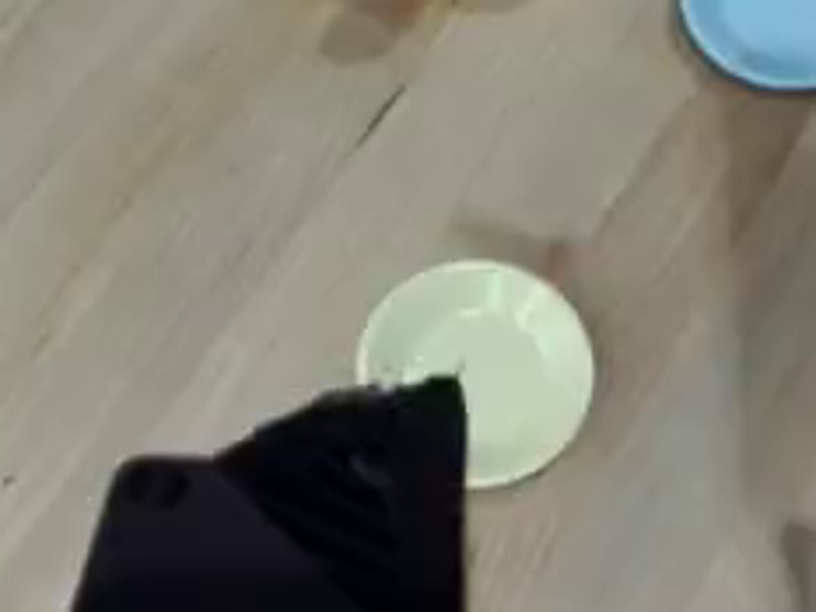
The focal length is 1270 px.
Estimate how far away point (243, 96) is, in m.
0.473
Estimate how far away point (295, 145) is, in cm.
46.6
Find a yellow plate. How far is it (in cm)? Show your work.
Position in the image: (474, 326)
Edges: (405, 284), (569, 442)
Size in pixels = sqrt((569 - 405)^2 + (442 - 284)^2) = 228 px
True size: about 7.8 cm
Depth = focal length * true size / size in pixels = 1270 * 7.8 / 228 = 43.4 cm
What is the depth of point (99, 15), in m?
0.485
